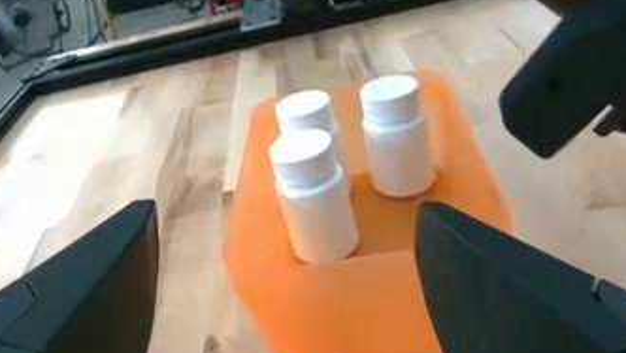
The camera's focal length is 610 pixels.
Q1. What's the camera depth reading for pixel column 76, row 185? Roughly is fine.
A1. It's about 53 cm away.

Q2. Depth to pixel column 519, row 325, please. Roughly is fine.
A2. 8 cm from the camera.

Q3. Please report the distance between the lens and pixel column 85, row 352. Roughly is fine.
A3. The camera is 7 cm from pixel column 85, row 352.

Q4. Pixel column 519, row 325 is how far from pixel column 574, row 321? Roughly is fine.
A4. 1 cm or so.

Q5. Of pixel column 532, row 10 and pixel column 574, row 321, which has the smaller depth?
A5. Pixel column 574, row 321 is nearer.

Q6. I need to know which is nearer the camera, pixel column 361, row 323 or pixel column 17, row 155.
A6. It's pixel column 361, row 323.

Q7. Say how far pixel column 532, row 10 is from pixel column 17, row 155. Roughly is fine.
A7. About 56 cm, straight-line.

